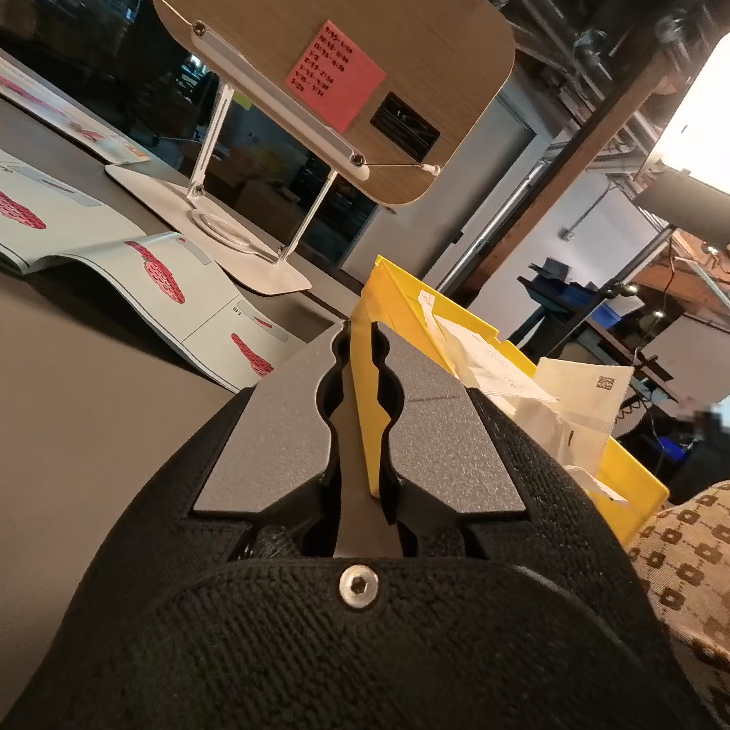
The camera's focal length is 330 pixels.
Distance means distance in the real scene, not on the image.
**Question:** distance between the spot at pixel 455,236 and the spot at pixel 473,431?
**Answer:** roughly 4.23 meters

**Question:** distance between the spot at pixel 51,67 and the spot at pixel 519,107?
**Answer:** roughly 4.23 meters

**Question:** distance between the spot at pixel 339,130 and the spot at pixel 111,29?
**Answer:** roughly 4.75 meters

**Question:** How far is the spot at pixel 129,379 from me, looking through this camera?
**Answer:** roughly 0.17 meters

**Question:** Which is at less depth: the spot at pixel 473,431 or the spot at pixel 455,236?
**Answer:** the spot at pixel 473,431

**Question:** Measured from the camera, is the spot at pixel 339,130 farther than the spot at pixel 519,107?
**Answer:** no

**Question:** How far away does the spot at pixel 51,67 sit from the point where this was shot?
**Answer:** roughly 2.70 meters

